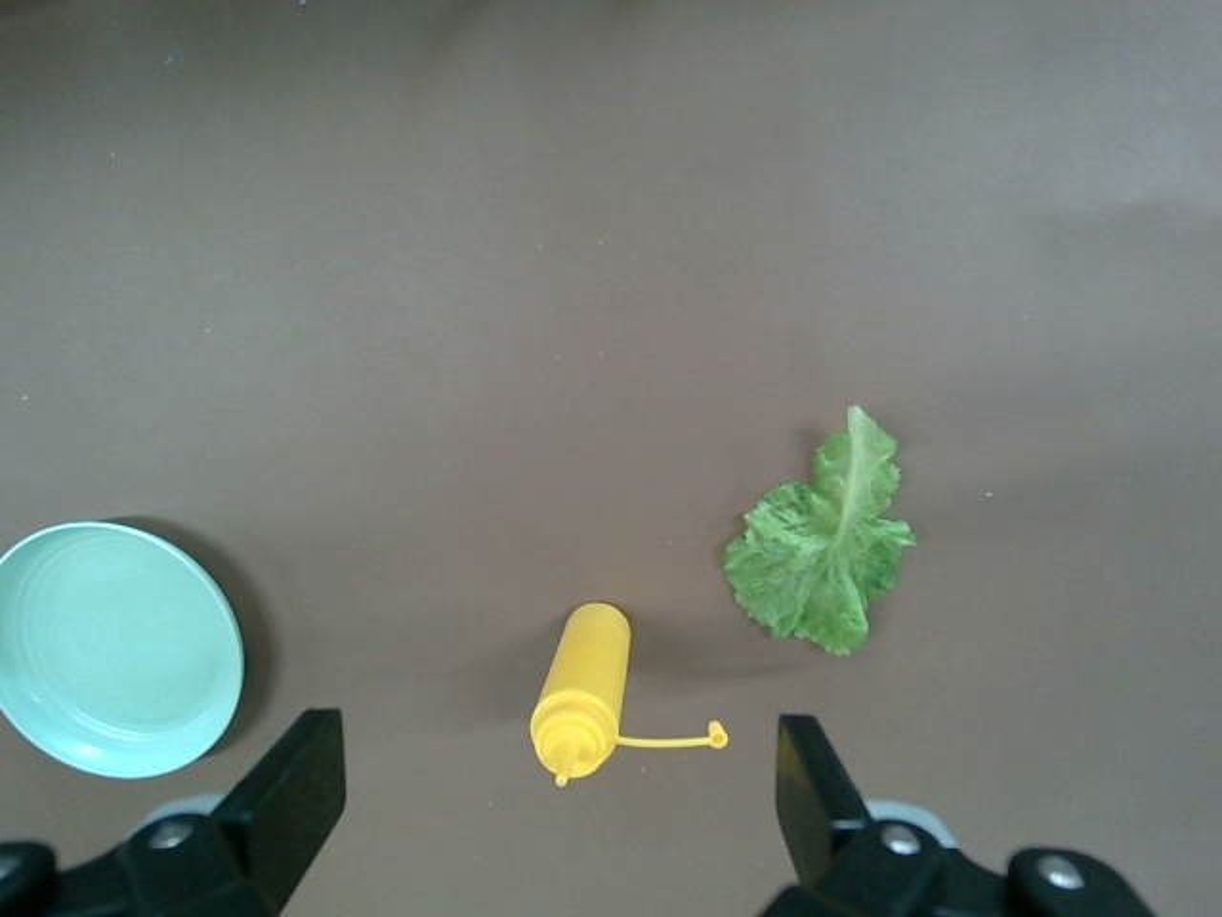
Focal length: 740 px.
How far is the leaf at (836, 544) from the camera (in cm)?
50.3
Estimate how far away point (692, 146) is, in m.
0.47
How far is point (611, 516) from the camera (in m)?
0.52
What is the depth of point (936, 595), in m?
0.51
